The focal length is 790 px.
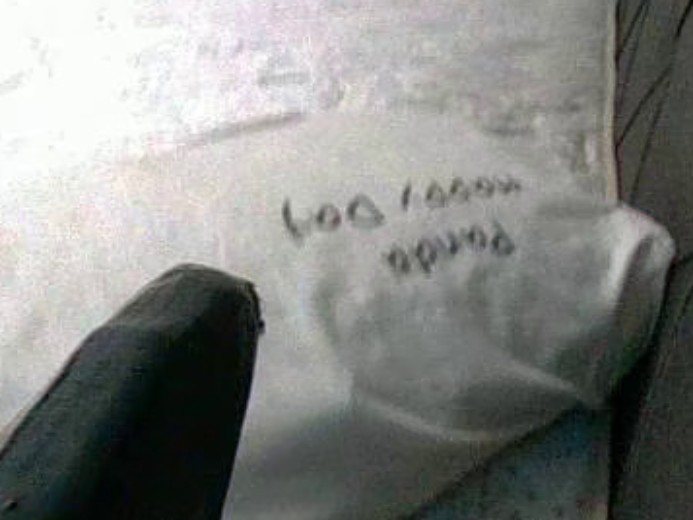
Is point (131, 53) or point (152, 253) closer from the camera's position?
point (152, 253)

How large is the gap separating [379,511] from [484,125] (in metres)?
0.58

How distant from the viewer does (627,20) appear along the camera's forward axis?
101.8 cm

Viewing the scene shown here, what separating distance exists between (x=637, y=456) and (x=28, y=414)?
44.1 cm

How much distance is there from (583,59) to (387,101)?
0.32 metres

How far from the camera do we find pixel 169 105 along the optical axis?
867 millimetres

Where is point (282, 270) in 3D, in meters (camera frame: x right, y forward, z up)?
(-0.031, 0.410, -0.005)

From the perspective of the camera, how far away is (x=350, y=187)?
1.527 feet

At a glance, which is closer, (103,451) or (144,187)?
(103,451)

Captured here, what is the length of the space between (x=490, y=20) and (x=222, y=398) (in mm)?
1114

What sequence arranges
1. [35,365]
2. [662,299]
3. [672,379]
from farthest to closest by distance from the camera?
[662,299]
[672,379]
[35,365]

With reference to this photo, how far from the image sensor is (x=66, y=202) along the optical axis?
0.44 meters

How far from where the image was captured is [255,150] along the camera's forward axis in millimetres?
500

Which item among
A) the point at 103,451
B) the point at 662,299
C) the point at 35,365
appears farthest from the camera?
the point at 662,299

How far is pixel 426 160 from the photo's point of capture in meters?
0.50

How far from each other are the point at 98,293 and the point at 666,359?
0.31 meters

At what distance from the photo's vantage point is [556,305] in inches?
18.10

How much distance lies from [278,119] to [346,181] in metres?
0.41

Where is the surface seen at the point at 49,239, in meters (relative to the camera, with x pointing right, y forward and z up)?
(-0.144, 0.414, 0.010)

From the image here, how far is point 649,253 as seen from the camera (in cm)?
49.7

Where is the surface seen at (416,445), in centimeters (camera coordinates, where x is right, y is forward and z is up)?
(3.6, 40.0, -9.3)

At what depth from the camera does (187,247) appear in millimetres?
413

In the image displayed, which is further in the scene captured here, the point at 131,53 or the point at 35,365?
the point at 131,53
